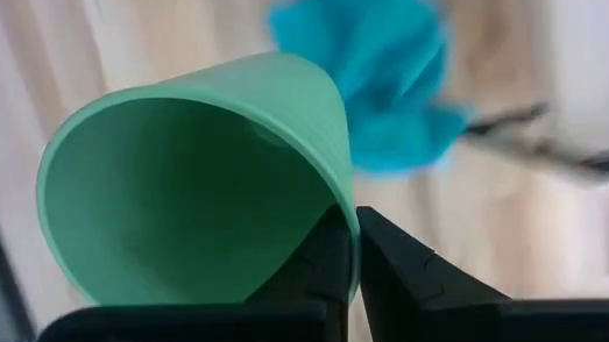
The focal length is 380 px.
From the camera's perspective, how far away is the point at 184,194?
0.497 feet

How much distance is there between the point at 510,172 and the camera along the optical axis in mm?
347

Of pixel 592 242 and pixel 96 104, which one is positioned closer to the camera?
pixel 96 104

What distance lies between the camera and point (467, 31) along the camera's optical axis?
12.64 inches

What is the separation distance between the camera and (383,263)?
0.079 m

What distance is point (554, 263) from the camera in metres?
0.365

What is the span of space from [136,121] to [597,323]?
0.123 m

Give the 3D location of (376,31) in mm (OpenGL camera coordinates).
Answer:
(52, 101, -268)

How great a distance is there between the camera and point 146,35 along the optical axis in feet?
1.080

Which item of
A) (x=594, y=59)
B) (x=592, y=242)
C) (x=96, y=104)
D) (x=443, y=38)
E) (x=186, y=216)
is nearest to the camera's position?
(x=96, y=104)

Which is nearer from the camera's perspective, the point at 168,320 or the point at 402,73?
the point at 168,320

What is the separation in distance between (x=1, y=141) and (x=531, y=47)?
1.584 feet

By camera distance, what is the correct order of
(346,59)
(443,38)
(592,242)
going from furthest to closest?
1. (592,242)
2. (443,38)
3. (346,59)

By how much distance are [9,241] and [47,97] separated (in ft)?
0.470

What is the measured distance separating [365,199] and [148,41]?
23.8 centimetres

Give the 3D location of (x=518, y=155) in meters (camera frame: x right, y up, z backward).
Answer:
(0.201, 0.015, -0.343)

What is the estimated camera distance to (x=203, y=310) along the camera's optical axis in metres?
0.036

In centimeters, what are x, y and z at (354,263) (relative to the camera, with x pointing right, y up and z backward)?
(1.2, -2.2, -9.1)

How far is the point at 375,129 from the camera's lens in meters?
0.289

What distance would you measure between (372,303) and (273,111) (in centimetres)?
5.1

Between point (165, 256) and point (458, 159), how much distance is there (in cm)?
28.8

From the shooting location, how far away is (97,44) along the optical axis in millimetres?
332

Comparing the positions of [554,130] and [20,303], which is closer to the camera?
[554,130]
